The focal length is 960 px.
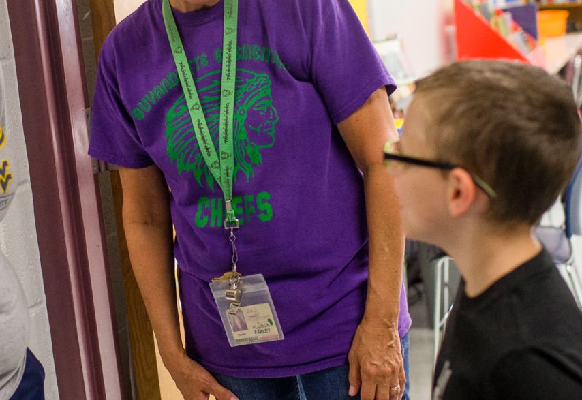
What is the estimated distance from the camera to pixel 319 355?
1.50 metres

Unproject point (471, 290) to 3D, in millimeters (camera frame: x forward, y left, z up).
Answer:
(1078, -197, -100)

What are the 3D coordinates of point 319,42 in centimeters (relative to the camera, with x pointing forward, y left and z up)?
(143, -4, 23)

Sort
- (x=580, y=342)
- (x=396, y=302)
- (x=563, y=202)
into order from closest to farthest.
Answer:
(x=580, y=342) < (x=396, y=302) < (x=563, y=202)

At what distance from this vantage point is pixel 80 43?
1.81 m

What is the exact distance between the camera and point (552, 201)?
1062 mm

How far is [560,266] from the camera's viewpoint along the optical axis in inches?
134

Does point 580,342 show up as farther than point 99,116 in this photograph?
No

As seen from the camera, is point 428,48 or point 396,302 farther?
point 428,48

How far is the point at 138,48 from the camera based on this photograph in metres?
1.51

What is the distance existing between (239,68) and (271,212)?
22 centimetres

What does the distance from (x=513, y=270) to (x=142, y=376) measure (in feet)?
3.71

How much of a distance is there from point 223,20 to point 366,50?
0.72 ft

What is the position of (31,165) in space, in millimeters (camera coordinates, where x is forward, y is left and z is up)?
(1718, 476, 62)

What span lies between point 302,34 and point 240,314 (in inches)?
17.4

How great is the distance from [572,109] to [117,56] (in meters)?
0.77

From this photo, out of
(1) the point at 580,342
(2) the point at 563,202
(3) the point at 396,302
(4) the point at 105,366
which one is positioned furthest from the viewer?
(2) the point at 563,202

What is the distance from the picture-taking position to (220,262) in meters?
1.51

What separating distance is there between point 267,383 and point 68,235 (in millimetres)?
482

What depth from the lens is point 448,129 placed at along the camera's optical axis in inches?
41.0

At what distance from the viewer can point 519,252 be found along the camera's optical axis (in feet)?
3.46

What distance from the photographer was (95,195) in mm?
1841

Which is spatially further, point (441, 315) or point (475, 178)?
point (441, 315)
